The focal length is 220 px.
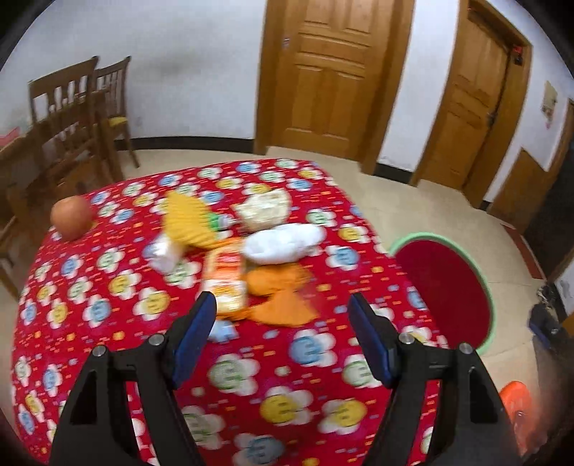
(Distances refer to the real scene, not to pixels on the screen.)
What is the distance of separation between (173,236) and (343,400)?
0.709ft

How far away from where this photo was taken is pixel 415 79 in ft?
3.389

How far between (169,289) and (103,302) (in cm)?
8.6

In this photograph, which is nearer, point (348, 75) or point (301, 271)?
point (301, 271)

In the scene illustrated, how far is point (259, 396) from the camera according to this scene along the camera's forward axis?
0.141m

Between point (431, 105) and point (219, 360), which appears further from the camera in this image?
point (431, 105)

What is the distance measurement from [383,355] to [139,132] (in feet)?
7.436

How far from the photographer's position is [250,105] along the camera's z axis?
4.572 ft

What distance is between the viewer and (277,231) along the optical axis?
0.652 ft

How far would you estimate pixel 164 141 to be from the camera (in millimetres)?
1611

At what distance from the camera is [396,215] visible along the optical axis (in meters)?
1.310

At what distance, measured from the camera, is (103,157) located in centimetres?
93.6

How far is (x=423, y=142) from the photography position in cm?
137.0

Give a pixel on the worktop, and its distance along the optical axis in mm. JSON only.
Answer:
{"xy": [251, 376], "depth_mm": 152}

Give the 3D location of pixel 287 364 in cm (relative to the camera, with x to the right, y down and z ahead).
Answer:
(0.2, 10.8, 16.4)

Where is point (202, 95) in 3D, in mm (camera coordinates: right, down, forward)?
(-620, -1076, 1334)

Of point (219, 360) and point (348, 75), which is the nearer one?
point (219, 360)

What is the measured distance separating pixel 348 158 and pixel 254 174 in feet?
5.413
